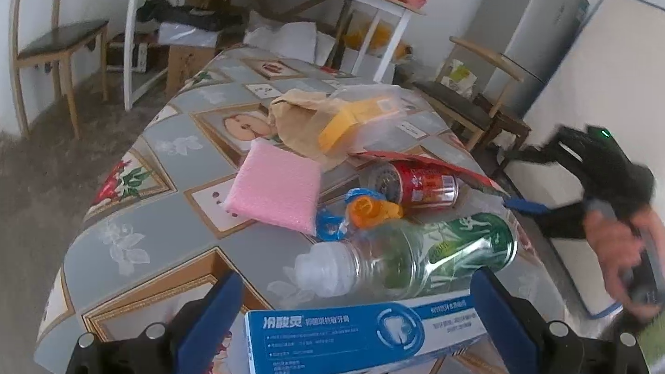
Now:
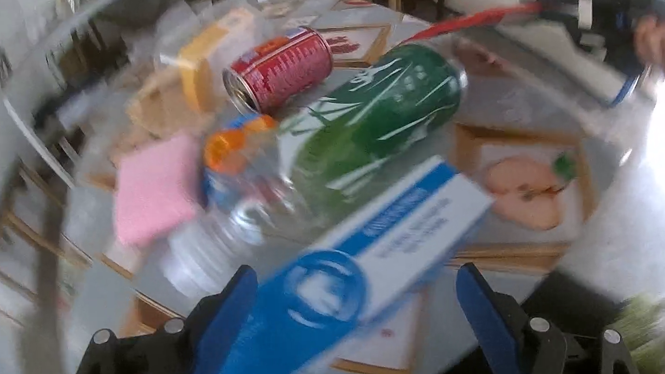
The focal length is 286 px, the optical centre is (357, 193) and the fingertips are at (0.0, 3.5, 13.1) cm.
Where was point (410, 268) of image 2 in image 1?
[446, 341]
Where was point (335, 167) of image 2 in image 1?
[438, 269]
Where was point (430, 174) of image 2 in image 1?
[470, 296]
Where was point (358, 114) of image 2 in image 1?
[461, 246]
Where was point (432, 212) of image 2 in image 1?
[466, 316]
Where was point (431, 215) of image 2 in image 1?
[465, 318]
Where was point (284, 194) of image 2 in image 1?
[415, 270]
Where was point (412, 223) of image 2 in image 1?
[455, 317]
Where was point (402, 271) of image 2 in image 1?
[442, 340]
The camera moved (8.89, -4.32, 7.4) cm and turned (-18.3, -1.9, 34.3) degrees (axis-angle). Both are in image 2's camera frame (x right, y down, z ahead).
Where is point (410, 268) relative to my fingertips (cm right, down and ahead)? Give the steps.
Match in image 1: (446, 341)
Lens distortion: too large to triangulate
Depth by eye ≈ 13.4 cm
Right of the camera ≈ 2.6 cm
Down from the camera ≈ 3.7 cm
Offset = (right, down, depth) - fingertips = (2.6, 3.7, 13.4) - (0.0, 3.5, 13.1) = (2.6, 0.2, 0.3) cm
Would closing now pinch that exact spot? maybe
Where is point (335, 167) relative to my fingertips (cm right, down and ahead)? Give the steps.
Match in image 1: (438, 269)
Lens distortion: too large to triangulate
Depth by eye ≈ 15.0 cm
Right of the camera = (x - centre x) * depth / focal length = (335 - 357) * 15.0 / 286 = -1.2 cm
Down from the camera = (y - centre y) * depth / focal length = (167 - 193) * 15.0 / 286 = -1.4 cm
Offset = (right, down, depth) - fingertips = (-1.2, -1.4, 15.0) - (0.0, 3.5, 13.1) = (-1.2, -4.9, 1.9) cm
Would closing now pinch that exact spot? no
